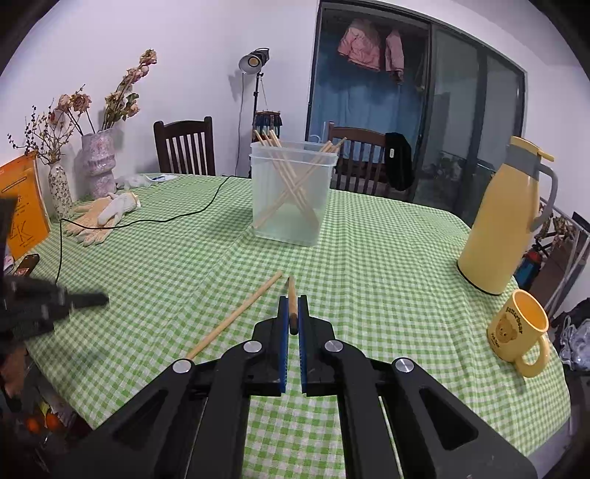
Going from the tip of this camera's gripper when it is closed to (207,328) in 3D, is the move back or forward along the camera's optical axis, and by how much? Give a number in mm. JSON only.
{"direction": "forward", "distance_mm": 119}

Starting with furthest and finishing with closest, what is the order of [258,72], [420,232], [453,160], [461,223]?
[453,160] → [258,72] → [461,223] → [420,232]

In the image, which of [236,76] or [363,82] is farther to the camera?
[363,82]

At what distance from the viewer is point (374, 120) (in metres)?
2.685

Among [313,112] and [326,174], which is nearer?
[326,174]

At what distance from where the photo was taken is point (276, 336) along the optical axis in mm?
91

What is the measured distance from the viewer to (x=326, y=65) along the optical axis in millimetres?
2359

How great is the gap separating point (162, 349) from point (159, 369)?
0.026 metres

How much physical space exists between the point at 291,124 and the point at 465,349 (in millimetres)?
1972

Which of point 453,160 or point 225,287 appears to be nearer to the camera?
point 225,287

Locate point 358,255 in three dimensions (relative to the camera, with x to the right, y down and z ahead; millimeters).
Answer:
(123, 23, 415)

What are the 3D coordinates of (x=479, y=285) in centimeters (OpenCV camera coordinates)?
(37.6, 8.3, 33.8)

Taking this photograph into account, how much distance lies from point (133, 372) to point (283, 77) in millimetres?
2058

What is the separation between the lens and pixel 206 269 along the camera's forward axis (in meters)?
0.343

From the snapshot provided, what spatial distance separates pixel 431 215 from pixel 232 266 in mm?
639

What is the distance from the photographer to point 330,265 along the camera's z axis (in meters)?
0.382

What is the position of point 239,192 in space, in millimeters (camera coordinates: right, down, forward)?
(-159, -151, 651)

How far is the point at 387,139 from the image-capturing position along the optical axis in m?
1.043

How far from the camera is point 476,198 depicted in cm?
187.1

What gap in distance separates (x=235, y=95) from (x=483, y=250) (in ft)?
6.336

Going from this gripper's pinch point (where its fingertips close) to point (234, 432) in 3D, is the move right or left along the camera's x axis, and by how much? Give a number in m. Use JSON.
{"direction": "left", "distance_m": 0.016}

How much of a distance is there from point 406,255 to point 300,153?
29.4 centimetres

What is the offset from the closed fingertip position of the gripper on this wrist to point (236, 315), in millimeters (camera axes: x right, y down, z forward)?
(-72, 54, 142)

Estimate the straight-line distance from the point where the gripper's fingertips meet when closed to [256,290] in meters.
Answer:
0.196

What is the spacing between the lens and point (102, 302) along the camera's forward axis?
146mm

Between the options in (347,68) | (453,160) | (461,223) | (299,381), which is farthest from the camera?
(347,68)

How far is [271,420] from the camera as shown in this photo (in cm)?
16.3
